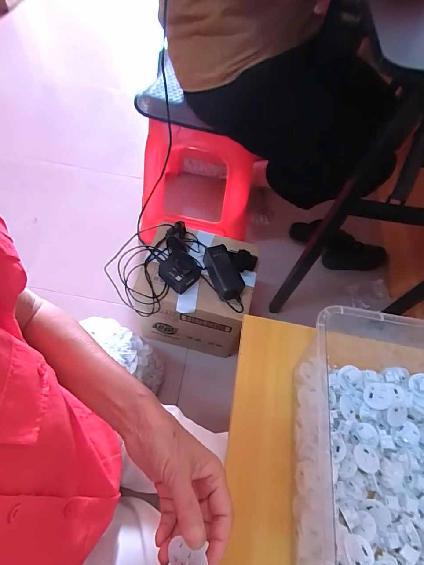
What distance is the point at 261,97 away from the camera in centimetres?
75.7

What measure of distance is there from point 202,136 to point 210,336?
0.540 meters

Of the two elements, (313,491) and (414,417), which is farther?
(414,417)

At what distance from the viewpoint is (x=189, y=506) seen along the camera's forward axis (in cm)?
22.2

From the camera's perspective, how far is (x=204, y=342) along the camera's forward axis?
886 millimetres

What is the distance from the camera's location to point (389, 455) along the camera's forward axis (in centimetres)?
37.5

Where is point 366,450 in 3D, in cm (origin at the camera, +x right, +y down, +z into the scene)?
(19.2, 21.2, 37.0)

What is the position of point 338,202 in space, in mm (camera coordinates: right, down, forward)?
(255, -158, 644)

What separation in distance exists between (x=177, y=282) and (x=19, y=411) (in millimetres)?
507

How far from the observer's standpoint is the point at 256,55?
2.272 ft

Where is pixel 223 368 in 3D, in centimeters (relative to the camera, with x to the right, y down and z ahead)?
(3.5, 28.0, 95.6)

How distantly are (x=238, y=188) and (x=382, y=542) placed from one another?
98.4 centimetres

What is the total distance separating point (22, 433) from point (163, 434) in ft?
0.352

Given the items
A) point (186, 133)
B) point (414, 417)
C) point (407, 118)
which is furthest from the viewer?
point (186, 133)

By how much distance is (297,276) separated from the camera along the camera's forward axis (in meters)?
0.896

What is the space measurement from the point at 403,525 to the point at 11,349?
1.493 feet

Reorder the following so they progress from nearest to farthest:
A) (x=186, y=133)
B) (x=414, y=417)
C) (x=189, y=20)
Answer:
1. (x=414, y=417)
2. (x=189, y=20)
3. (x=186, y=133)

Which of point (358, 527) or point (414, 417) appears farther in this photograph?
point (414, 417)

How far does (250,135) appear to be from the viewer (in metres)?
0.871

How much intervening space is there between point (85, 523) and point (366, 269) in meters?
1.249

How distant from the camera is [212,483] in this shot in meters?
0.251

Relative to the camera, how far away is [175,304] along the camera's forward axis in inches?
28.50

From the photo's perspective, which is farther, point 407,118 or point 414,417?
point 407,118
